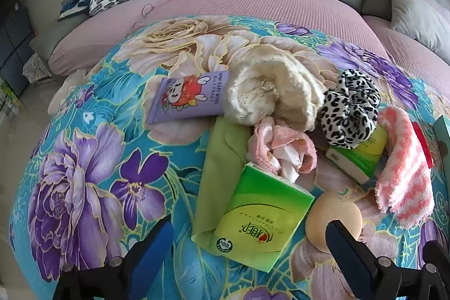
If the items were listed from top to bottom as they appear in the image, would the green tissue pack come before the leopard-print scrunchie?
No
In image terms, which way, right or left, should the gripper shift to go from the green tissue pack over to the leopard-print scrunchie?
Right
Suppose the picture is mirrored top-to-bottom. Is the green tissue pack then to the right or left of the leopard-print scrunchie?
Left
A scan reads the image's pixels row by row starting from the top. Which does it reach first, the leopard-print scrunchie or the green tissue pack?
The leopard-print scrunchie
